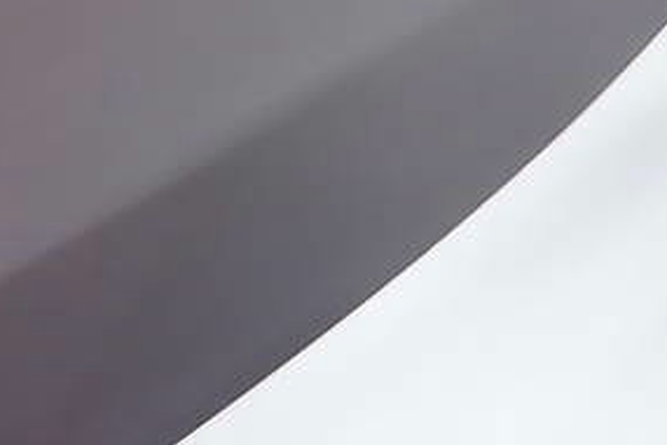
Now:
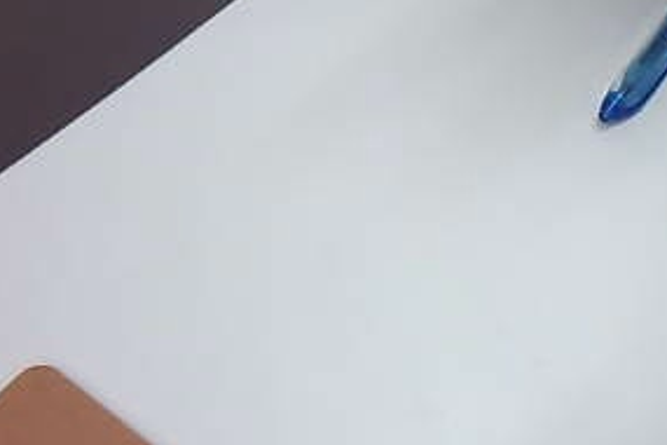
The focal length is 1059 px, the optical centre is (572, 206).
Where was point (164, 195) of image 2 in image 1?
[370, 426]
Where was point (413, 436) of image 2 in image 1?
out of view
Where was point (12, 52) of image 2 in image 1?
[172, 293]
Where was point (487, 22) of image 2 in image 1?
[640, 275]
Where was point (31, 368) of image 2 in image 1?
out of view
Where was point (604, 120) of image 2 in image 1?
out of view
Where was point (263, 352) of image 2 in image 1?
out of view
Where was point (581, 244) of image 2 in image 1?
out of view
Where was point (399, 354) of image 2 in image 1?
out of view
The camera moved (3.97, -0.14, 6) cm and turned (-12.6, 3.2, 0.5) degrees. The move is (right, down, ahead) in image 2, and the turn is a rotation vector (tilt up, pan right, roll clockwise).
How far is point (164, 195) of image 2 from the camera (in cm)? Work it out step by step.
Same point in image 1: (370, 426)
Lens distortion: small
With the camera's turn undone = (370, 426) rotated by (12.6, -3.2, -0.5) degrees = (314, 193)
Parallax in x = 314 - 164 = 150 px
Pixels from centre = 314 - 572 = -258 px
Depth = (focal length * move right - pixels from centre * move ahead) / parallax = (1059 * 3.97 - (-258) * 6) / 150 = (4204.23 - (-1548)) / 150 = 5752.23 / 150 = 38.3 cm
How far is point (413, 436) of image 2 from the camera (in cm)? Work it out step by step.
Same point in image 1: out of view, so can't triangulate
Depth ≈ 36.0 cm
